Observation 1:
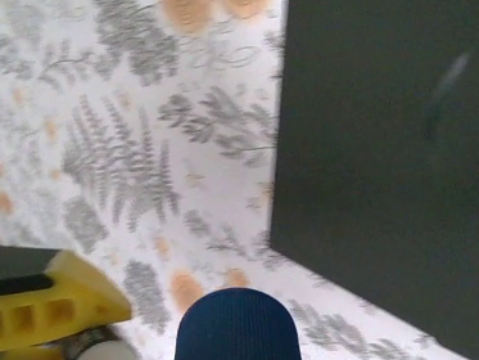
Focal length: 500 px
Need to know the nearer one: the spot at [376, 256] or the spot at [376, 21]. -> The spot at [376, 21]
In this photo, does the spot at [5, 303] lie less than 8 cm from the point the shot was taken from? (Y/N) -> N
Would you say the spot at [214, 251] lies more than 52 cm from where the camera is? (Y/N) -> N
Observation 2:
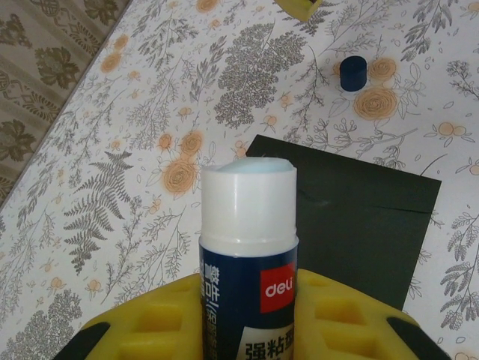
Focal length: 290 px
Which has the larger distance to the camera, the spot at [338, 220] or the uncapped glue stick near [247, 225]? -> The spot at [338, 220]
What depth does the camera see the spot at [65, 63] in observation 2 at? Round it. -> 49 cm
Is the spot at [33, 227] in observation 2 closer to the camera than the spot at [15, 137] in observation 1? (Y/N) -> Y
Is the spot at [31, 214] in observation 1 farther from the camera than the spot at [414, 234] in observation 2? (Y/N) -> Y
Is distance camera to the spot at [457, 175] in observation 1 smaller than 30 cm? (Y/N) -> Y
